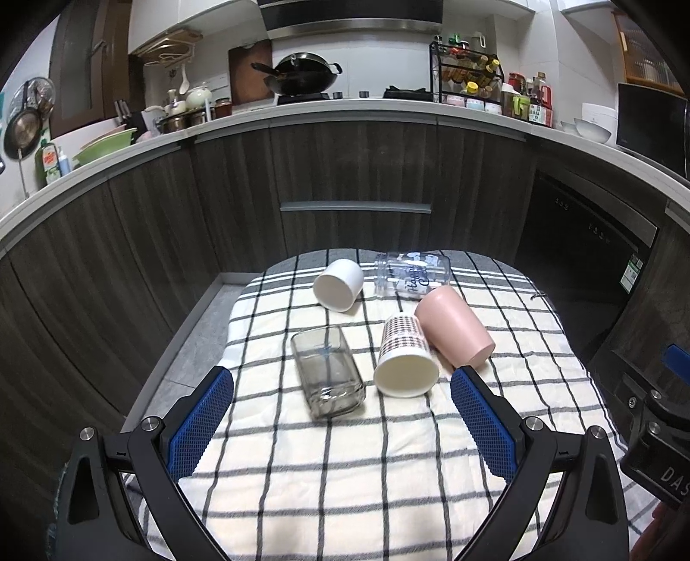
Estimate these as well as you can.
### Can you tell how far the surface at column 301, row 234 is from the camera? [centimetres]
It's 108.2cm away.

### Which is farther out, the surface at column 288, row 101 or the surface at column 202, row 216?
The surface at column 202, row 216, by depth.

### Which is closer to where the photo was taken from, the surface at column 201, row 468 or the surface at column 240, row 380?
The surface at column 201, row 468, by the look of it.

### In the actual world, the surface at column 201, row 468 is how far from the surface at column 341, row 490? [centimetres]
Roughly 15.7cm in a straight line.

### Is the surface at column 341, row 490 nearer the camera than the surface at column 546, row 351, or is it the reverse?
the surface at column 341, row 490

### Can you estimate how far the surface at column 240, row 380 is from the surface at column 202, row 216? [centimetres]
That's roughly 101.3cm.

